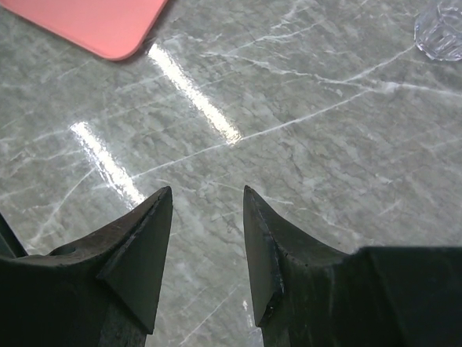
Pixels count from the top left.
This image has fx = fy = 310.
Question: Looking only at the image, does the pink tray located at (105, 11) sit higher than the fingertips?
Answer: yes

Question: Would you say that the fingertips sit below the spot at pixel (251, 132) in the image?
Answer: yes

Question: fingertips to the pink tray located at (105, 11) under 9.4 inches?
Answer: no

